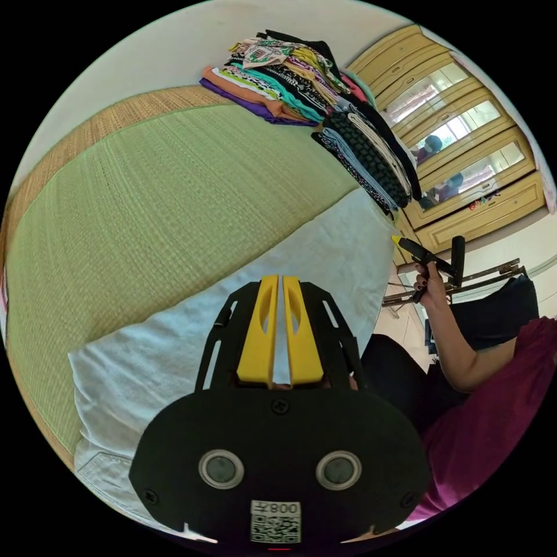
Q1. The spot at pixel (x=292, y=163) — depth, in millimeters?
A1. 428 mm, roughly.

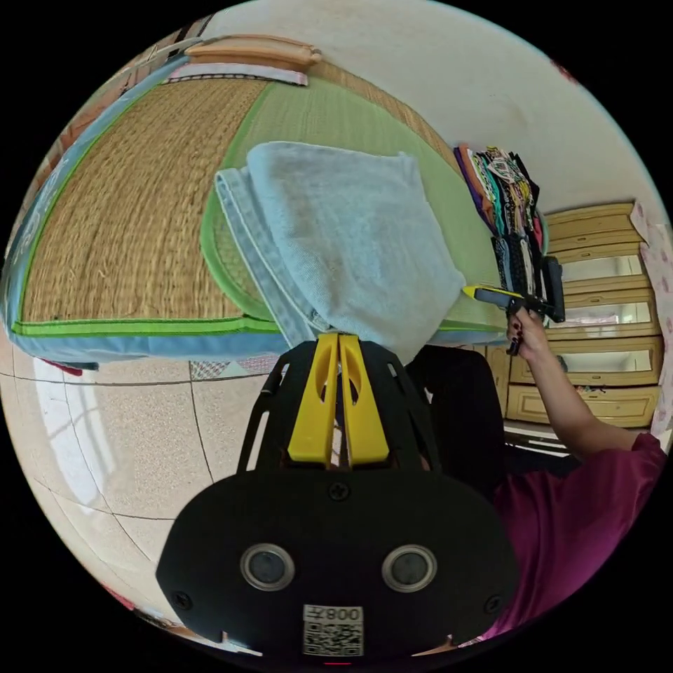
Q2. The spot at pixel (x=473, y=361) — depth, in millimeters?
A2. 568 mm, roughly.

